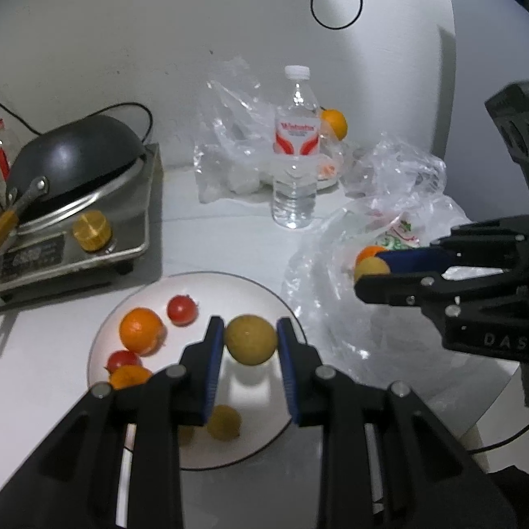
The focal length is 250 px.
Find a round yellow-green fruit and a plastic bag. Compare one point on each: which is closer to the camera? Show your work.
Round yellow-green fruit: at (251, 338), depth ≈ 10.7 cm
Plastic bag: at (235, 158), depth ≈ 35.8 cm
Depths: 10.7 < 35.8
Answer: round yellow-green fruit
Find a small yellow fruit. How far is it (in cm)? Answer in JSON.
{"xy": [371, 265], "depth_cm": 14.3}
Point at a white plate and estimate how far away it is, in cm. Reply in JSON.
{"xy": [253, 390], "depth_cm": 17.3}
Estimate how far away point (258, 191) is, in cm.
44.6
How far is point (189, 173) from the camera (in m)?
0.556
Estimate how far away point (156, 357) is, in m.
0.195
